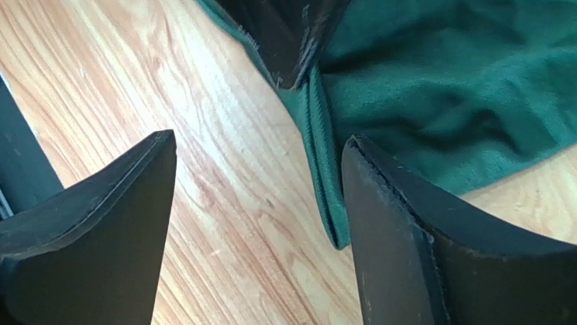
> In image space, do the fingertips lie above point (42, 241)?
yes
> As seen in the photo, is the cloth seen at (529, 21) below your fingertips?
no
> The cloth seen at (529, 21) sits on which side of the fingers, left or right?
right
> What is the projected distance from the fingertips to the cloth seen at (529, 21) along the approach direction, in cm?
9.2
